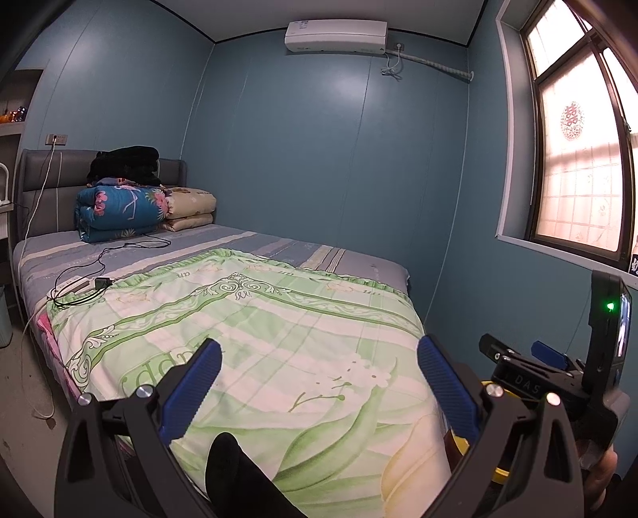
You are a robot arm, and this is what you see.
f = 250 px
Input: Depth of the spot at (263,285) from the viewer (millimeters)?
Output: 848 mm
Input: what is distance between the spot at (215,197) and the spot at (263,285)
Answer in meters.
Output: 1.701 m
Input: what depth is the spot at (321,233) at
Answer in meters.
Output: 1.969 m
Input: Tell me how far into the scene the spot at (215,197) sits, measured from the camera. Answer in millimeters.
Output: 2141 mm
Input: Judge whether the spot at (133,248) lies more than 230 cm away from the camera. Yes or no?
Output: No
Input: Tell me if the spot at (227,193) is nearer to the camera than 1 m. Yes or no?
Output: No
